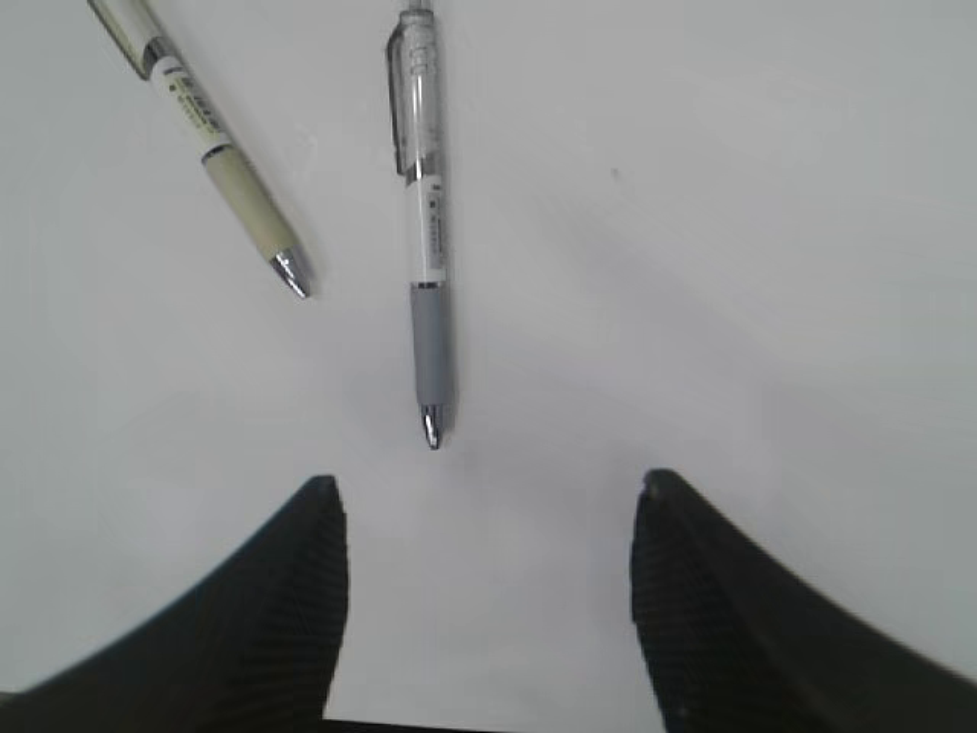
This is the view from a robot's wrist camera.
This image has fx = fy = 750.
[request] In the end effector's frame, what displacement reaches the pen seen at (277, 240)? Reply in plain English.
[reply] The three-part move needed to put the fingertips on the pen seen at (277, 240) is 6.5cm to the left, 0.1cm up and 13.8cm forward.
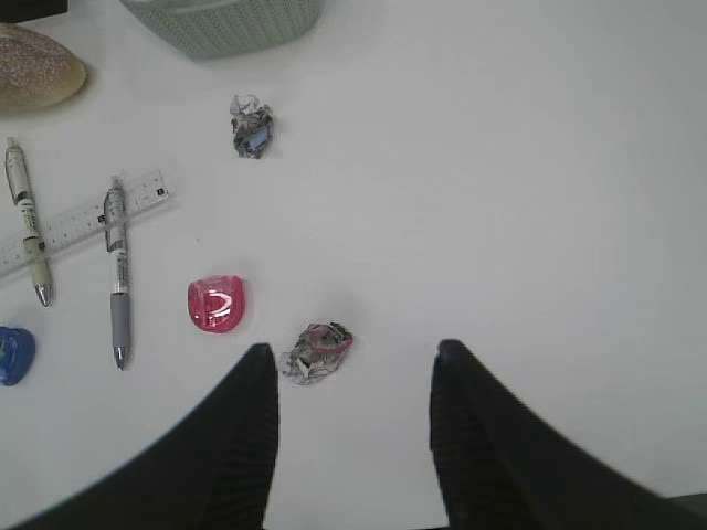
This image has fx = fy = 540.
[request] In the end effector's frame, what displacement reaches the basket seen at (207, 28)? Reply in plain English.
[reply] The three-part move needed to put the fingertips on the basket is 9.7cm to the left, 5.2cm up and 32.9cm forward.
